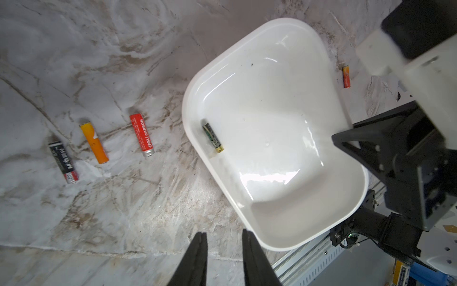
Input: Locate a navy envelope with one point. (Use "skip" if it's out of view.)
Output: skip
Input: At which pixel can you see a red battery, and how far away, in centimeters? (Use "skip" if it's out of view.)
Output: x=141, y=134, 19.0 cm
